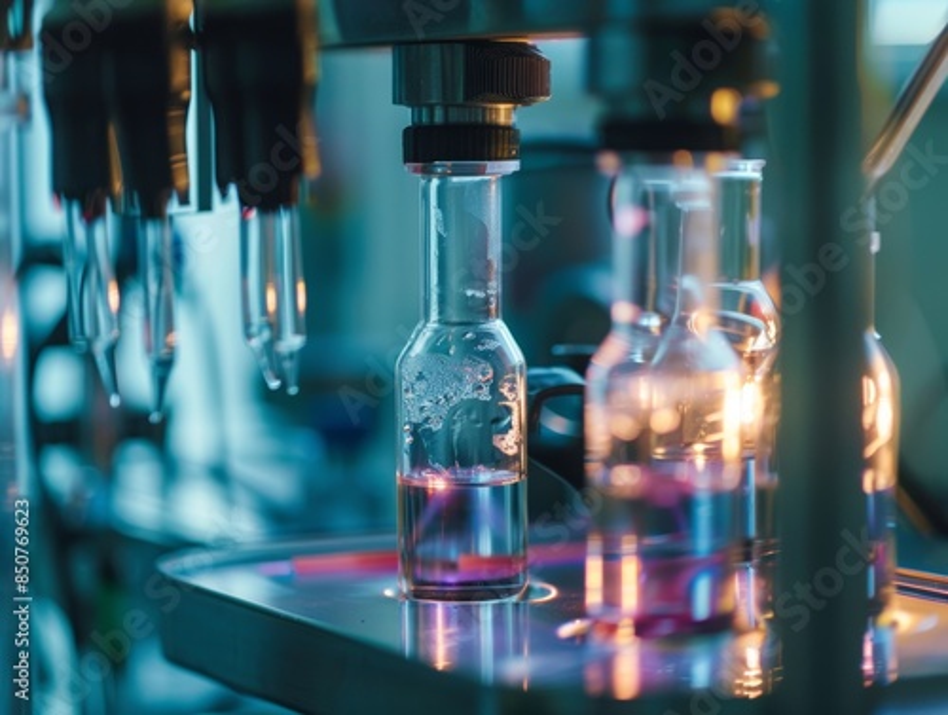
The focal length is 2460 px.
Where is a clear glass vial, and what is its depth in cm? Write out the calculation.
Location: (461, 404)
Edge pixels: (461, 598), (465, 162)
Size in pixels = √((465 - 461)² + (598 - 162)²) = 436 px
Physical size ≈ 10.0 cm
Distance = focal length · physical size / size in pixels = 2460 · 10.0 / 436 = 56.4 cm
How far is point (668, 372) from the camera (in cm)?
57.4
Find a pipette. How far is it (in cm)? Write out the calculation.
Location: (91, 291)
Edge pixels: (80, 201), (114, 406)
Size in pixels = √((114 - 80)² + (406 - 201)²) = 208 px
Physical size ≈ 5.1 cm
Distance = focal length · physical size / size in pixels = 2460 · 5.1 / 208 = 60.3 cm
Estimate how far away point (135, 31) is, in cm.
58.4
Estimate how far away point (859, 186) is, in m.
0.43
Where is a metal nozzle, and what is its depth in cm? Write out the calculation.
Location: (467, 97)
Edge pixels: (412, 114), (548, 73)
Size in pixels = √((548 - 412)² + (114 - 73)²) = 142 px
Physical size ≈ 3.1 cm
Distance = focal length · physical size / size in pixels = 2460 · 3.1 / 142 = 53.7 cm
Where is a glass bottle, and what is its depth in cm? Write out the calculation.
Location: (626, 342)
Edge pixels: (592, 611), (653, 164)
Size in pixels = √((653 - 592)² + (611 - 164)²) = 451 px
Physical size ≈ 11.4 cm
Distance = focal length · physical size / size in pixels = 2460 · 11.4 / 451 = 62.2 cm
